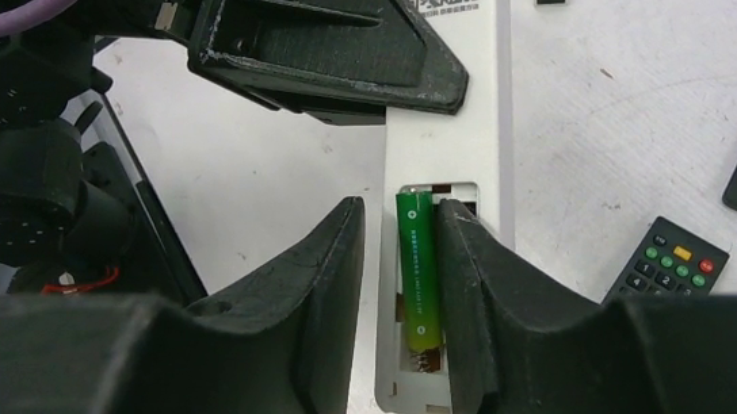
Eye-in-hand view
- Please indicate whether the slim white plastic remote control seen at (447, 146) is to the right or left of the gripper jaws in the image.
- right
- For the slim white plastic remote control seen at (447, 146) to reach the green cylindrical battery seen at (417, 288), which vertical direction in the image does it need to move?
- down
